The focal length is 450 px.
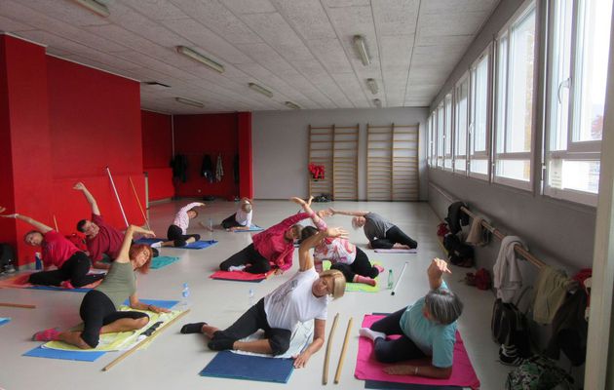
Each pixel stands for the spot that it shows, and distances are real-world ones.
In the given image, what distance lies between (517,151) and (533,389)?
96.1 inches

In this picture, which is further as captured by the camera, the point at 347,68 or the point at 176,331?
the point at 347,68

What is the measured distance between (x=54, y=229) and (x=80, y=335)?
9.09ft

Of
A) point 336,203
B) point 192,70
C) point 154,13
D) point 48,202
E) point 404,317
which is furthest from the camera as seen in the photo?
point 336,203

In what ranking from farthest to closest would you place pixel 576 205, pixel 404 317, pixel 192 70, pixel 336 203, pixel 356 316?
1. pixel 336 203
2. pixel 192 70
3. pixel 356 316
4. pixel 404 317
5. pixel 576 205

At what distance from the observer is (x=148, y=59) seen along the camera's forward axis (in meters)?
6.77

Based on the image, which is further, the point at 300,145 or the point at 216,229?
the point at 300,145

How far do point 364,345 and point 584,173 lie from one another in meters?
1.82

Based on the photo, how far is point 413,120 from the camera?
1328 cm

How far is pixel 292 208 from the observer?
11.7 meters

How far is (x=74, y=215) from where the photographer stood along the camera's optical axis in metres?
6.69

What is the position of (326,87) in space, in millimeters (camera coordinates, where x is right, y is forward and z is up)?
(426, 9547, 2294)

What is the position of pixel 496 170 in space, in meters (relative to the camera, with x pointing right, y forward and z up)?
(1.98, 4.68, 0.26)

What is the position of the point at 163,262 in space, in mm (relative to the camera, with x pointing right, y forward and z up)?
(-1849, 5766, -871)

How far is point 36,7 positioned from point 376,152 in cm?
1025

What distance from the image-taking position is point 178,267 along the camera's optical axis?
18.3ft

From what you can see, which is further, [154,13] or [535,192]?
[154,13]

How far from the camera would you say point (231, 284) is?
190 inches

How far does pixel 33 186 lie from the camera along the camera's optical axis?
561cm

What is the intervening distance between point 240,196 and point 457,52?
30.0 ft

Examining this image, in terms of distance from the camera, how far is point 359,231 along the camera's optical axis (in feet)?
26.3

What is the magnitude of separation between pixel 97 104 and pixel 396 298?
19.1 feet

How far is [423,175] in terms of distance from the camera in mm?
13289
